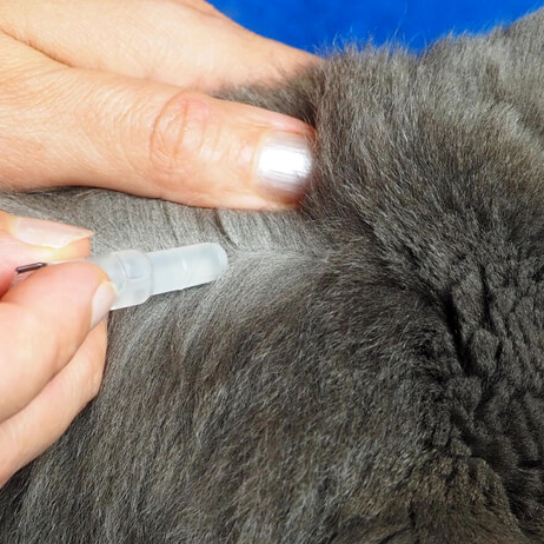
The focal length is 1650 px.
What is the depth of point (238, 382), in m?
0.325
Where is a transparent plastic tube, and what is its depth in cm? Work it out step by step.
Position in the image: (160, 270)
Opposite edges: (108, 277), (226, 260)
Span in the image = √((226 - 108)² + (277 - 260)²) = 119 px
Physical span ≈ 2.4 cm
Depth = focal length · physical span / span in the image = 1650 · 2.4 / 119 = 33.3 cm
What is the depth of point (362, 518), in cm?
31.5
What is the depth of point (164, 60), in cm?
38.1
